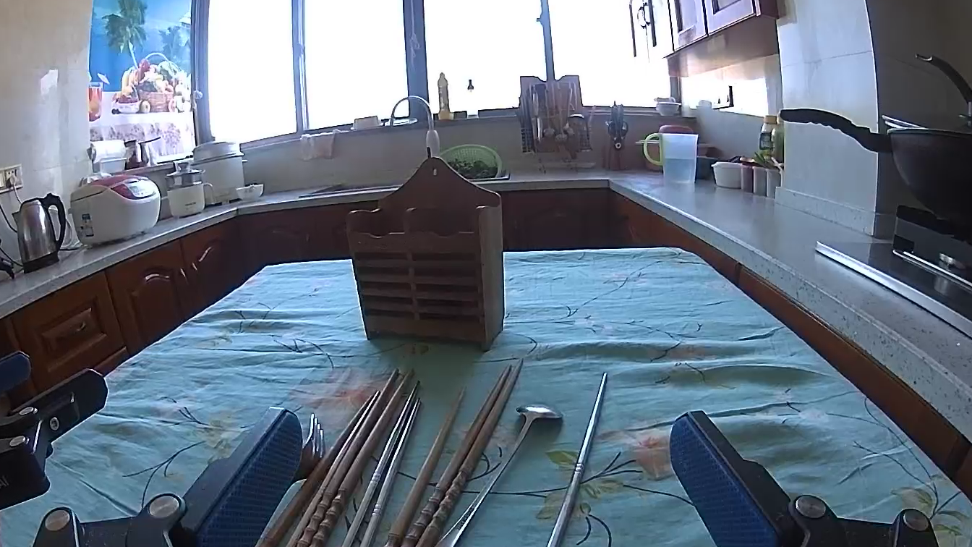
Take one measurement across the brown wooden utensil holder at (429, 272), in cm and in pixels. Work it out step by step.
Actual span: about 18.4 cm
Edges: (423, 161), (426, 341)
Apparent span = sqrt((426 - 423)^2 + (341 - 161)^2) = 180 px
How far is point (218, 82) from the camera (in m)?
2.085
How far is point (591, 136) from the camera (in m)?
2.035
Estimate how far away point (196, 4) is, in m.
1.841
